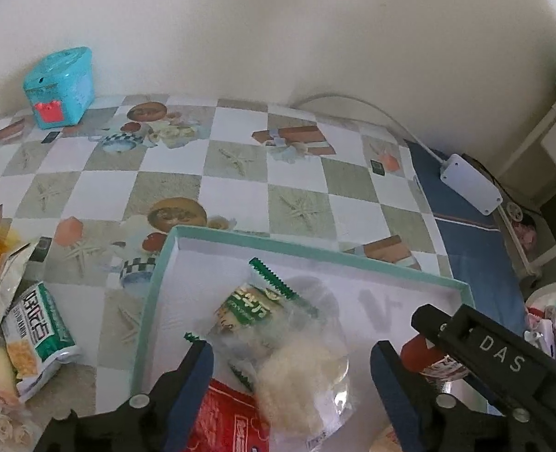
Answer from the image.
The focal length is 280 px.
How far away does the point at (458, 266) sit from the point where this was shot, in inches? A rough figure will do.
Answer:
12 inches.
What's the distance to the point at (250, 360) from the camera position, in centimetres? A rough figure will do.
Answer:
17 centimetres.
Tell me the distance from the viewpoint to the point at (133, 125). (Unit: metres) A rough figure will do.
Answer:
0.30 metres.
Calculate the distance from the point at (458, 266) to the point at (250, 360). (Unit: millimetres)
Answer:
284 millimetres.
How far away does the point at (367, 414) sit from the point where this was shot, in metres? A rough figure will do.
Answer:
0.18 metres.
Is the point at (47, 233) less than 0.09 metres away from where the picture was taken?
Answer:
No.
